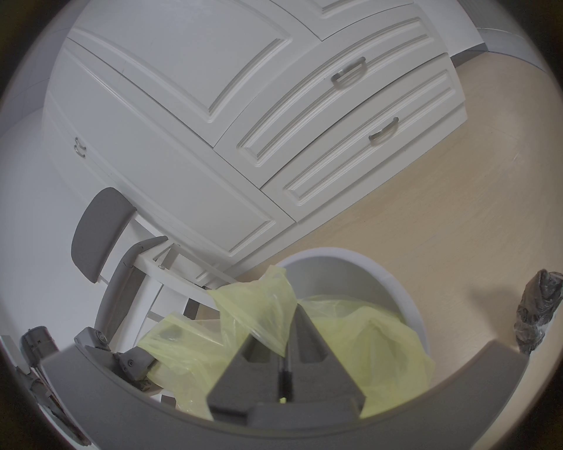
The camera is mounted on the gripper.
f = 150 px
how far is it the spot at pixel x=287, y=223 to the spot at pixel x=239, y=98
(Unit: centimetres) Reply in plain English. In the real scene, the spot at pixel x=287, y=223 and the spot at pixel x=239, y=98 are separated by 41.5 cm, point to point.
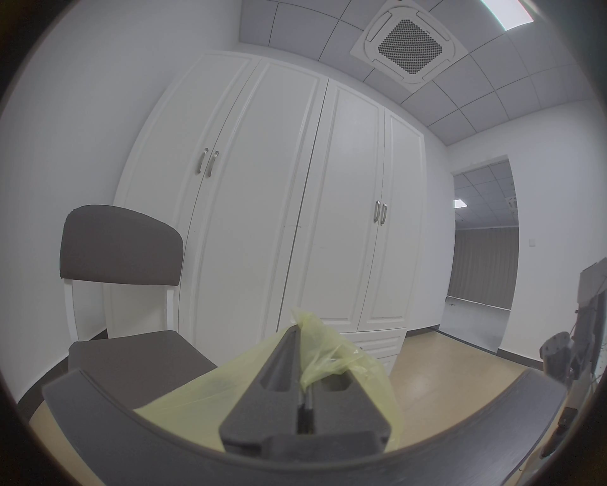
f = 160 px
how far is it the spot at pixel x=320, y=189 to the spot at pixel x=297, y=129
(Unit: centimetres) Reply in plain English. In the real scene, the spot at pixel x=320, y=189 and the spot at pixel x=297, y=129 are separated by 29.7 cm, point to point.
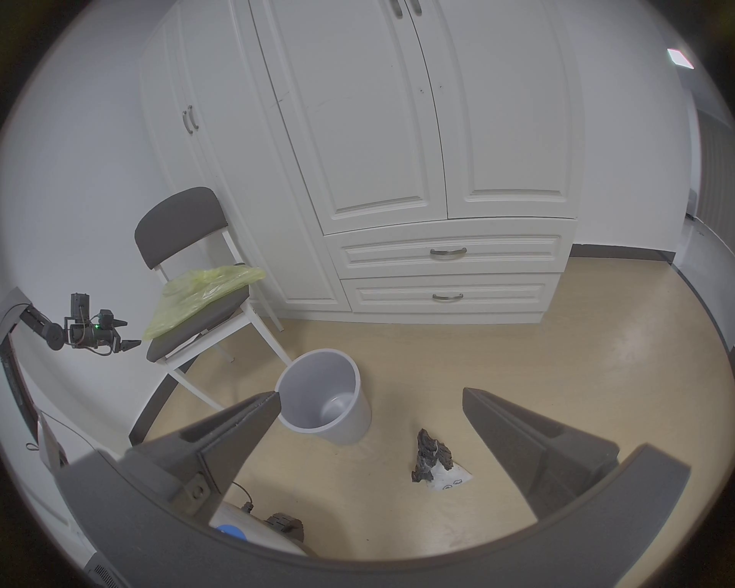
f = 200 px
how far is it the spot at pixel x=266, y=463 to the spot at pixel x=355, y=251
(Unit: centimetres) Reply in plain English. In the real scene, the spot at pixel x=266, y=463 and the spot at pixel x=355, y=251 are separated by 78.5 cm, point to point.
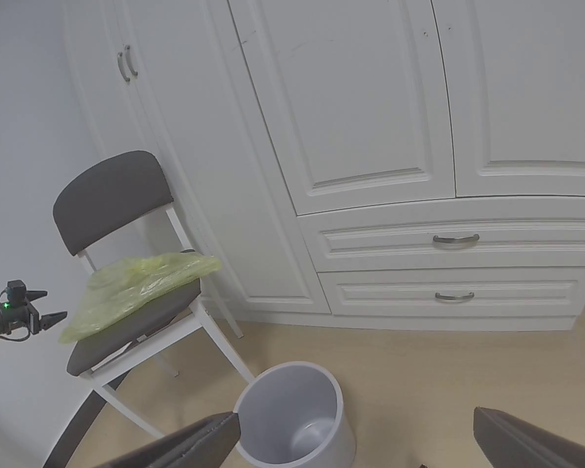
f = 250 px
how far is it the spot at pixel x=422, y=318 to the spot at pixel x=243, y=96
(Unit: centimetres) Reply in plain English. In the real scene, the spot at pixel x=422, y=318 and the spot at pixel x=243, y=96 are separated by 77.9 cm, point to point.
